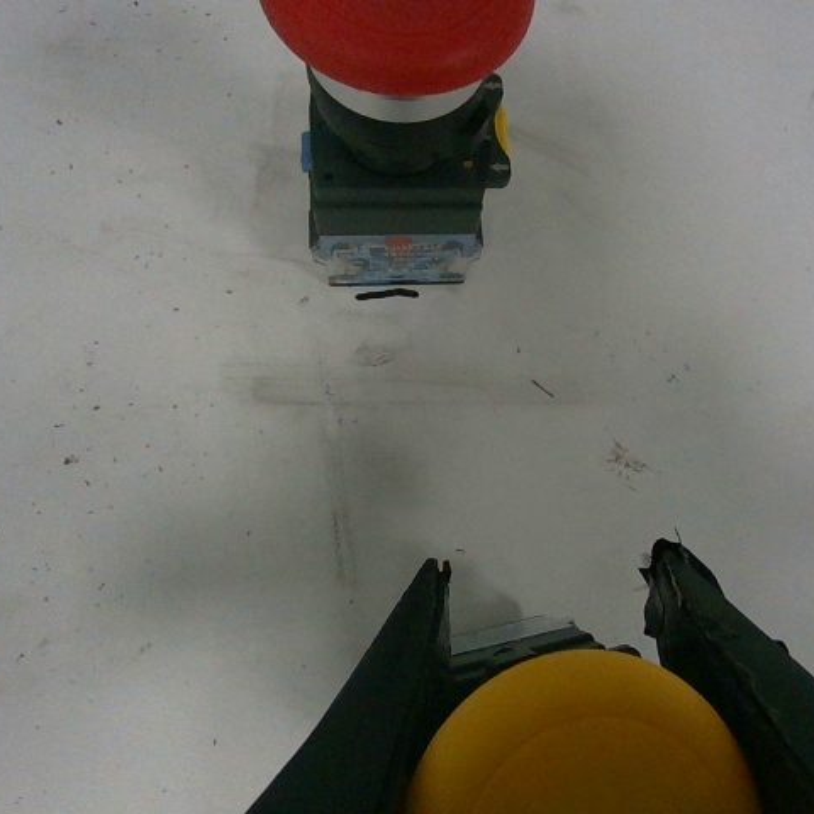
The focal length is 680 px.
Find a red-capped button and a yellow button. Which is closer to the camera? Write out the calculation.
Red-capped button: at (395, 102), depth: about 9.7 cm
Yellow button: at (585, 738), depth: about 6.8 cm
Comparison: 6.8 < 9.7
Answer: yellow button
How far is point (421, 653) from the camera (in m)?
0.076
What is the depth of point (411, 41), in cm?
8.9
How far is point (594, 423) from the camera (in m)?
0.157
